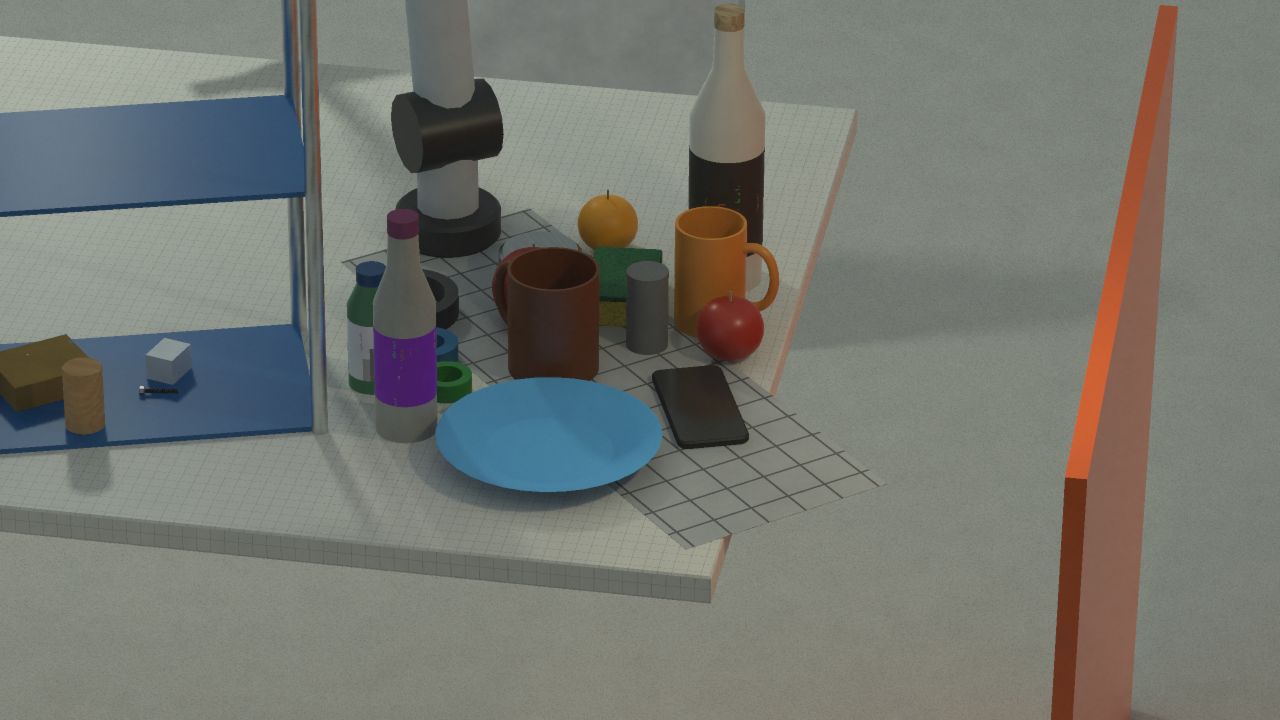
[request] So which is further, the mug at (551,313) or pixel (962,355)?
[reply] Pixel (962,355) is further.
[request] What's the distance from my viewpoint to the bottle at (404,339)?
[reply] Looks like 4.67 m.
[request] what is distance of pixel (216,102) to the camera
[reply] Around 4.78 m.
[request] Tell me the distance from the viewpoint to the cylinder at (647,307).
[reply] About 4.85 m.
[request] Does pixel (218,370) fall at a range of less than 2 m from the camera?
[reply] nope
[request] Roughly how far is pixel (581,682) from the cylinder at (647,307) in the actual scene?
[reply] Close to 0.97 m.
